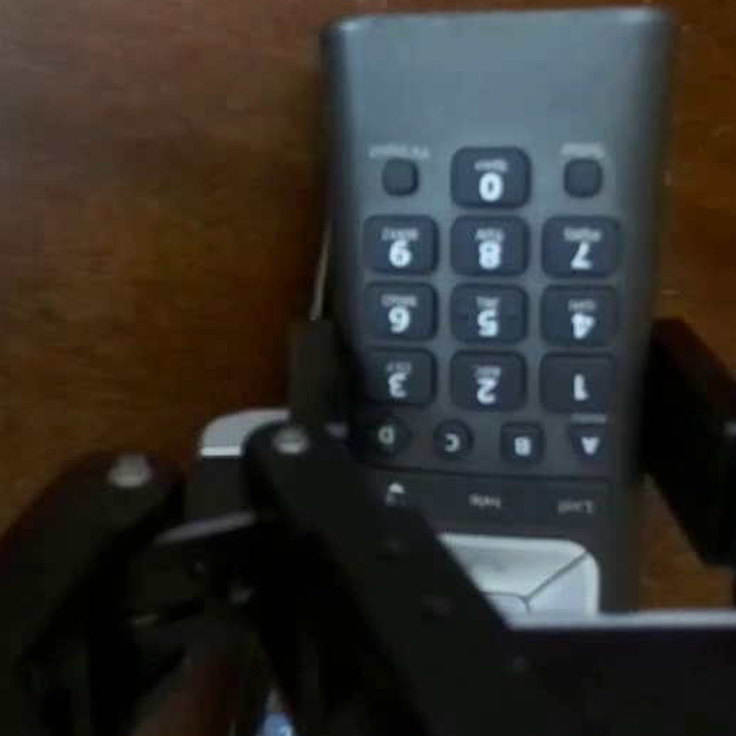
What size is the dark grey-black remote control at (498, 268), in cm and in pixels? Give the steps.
True size ≈ 7.4 cm
Endpoints: (498, 13), (498, 535)
Apparent size = 535 − 13 = 522 px
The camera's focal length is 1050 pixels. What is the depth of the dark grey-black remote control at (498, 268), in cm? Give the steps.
Depth = focal length × true size ÷ apparent size = 1050 × 7.4 ÷ 522 = 14.9 cm
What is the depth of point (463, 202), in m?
0.15
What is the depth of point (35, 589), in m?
0.10
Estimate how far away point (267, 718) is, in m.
0.20
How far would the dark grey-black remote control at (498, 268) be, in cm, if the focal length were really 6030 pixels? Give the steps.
Depth = focal length × true size ÷ apparent size = 6030 × 7.4 ÷ 522 = 85.5 cm
